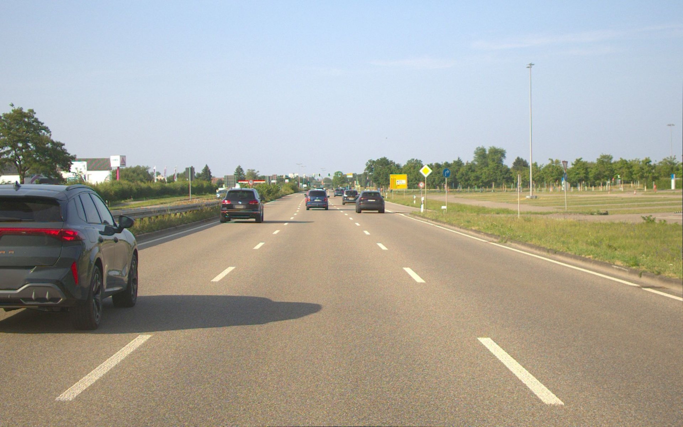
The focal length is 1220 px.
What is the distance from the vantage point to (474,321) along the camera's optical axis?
575 inches

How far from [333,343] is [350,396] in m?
3.31

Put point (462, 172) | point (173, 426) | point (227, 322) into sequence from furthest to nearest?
1. point (462, 172)
2. point (227, 322)
3. point (173, 426)

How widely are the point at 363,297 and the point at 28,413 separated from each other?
9.73m

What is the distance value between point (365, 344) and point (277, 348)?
994 millimetres

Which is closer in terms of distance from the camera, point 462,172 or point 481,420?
point 481,420

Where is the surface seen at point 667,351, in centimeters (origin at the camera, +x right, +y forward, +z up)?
(324, 1203, -139)

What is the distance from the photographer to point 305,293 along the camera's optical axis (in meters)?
18.4

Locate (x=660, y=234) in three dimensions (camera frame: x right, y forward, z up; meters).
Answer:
(11.73, 44.58, -0.92)

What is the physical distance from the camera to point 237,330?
13.5 meters

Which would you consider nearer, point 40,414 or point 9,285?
point 40,414

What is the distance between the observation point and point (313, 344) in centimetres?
1235

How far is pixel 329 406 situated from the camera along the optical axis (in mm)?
8599

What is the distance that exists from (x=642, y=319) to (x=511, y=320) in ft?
5.56

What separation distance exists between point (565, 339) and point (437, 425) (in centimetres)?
519

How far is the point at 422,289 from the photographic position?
19.2 m

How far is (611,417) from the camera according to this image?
8.40 m

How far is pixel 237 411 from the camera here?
8.51m

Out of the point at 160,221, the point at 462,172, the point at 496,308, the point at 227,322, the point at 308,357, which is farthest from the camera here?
the point at 462,172

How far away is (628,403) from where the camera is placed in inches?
356

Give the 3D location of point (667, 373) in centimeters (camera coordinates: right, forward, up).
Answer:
(284, 1055, -142)

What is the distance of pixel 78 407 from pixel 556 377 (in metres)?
4.01

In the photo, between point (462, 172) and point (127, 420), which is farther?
point (462, 172)
